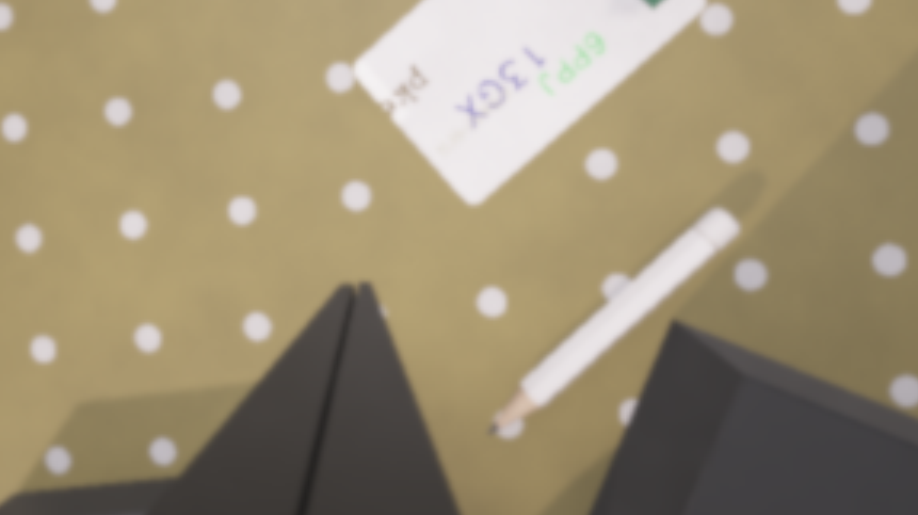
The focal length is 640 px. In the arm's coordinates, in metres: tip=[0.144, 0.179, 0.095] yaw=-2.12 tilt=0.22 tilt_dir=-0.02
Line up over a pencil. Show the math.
Pencil: at (618, 315)
Spot straight below the gripper: (391, 273)
Offset right in the image ~ 0.061 m
Offset up in the image ~ -0.010 m
Image right, in the arm's axes = (cos(yaw), sin(yaw)) = (cos(-2.12), sin(-2.12)) = (-0.522, -0.853)
Image up, in the arm's axes = (-sin(yaw), cos(yaw)) = (0.853, -0.522)
Move = offset right * image right + offset up * image up = 0.061 * (-0.522, -0.853) + (-0.010) * (0.853, -0.522) = (-0.040, -0.047) m
Target = tip + move = (0.144, 0.179) + (-0.040, -0.047) = (0.104, 0.132) m
Distance to move = sqrt((-0.040)**2 + (-0.047)**2) = 0.062 m
Lined up already (within 0.02 m)? 0.062 >= 0.02, so no
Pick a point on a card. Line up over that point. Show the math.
Card: at (529, 33)
Spot straight below the gripper: (391, 273)
Offset right in the image ~ 0.041 m
Offset up in the image ~ 0.067 m
Image right, in the arm's axes = (cos(yaw), sin(yaw)) = (cos(-2.12), sin(-2.12)) = (-0.522, -0.853)
Image up, in the arm's axes = (-sin(yaw), cos(yaw)) = (0.853, -0.522)
Move = offset right * image right + offset up * image up = 0.041 * (-0.522, -0.853) + 0.067 * (0.853, -0.522) = (0.036, -0.070) m
Target = tip + move = (0.144, 0.179) + (0.036, -0.070) = (0.180, 0.109) m
Distance to move = sqrt(0.036**2 + (-0.070)**2) = 0.079 m
Lined up already (within 0.02 m)? 0.079 >= 0.02, so no
